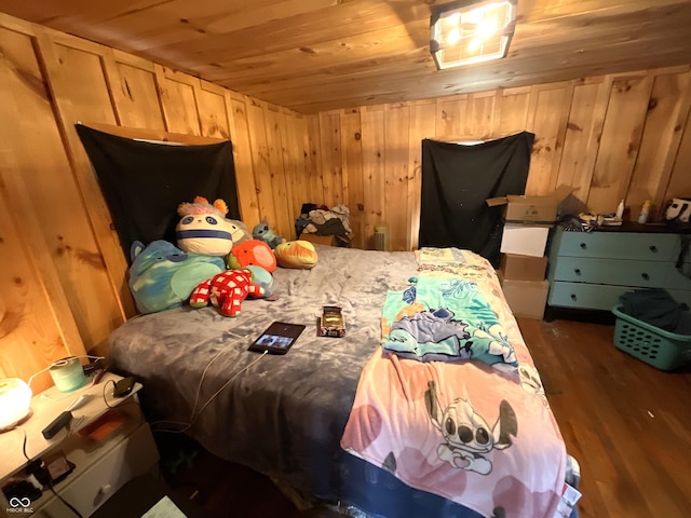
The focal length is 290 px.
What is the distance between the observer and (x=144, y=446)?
1214 mm

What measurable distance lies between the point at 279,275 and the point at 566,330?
2.44 m

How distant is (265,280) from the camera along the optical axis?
1.78 metres

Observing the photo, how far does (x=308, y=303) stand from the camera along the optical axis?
1.63 metres

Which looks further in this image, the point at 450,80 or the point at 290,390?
the point at 450,80

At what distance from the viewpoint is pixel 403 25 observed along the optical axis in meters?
1.34

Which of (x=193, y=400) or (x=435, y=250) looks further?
(x=435, y=250)

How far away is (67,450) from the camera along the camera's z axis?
1.11 m

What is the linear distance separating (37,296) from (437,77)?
277 centimetres

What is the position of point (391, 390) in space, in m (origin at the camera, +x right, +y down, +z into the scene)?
(0.15, 0.43, 0.94)

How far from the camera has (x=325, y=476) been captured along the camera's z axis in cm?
99

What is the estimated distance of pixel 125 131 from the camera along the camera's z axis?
158 centimetres

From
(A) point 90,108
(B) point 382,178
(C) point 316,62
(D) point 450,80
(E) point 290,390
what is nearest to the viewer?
(E) point 290,390

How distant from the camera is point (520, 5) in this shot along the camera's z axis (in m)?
1.22

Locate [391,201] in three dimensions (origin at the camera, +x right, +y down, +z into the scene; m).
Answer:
(0.54, -0.68, 3.38)

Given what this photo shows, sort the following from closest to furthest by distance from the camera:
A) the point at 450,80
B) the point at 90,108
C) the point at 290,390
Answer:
the point at 290,390, the point at 90,108, the point at 450,80

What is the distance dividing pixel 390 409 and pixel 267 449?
1.71 feet

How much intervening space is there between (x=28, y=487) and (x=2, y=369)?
55cm

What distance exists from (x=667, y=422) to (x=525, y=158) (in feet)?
7.20

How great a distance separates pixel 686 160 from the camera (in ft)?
7.69

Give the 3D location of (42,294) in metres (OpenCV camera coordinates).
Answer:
(-1.37, 0.16, 1.29)

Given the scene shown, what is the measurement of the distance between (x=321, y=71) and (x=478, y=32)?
1103 millimetres

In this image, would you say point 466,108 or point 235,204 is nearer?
point 235,204
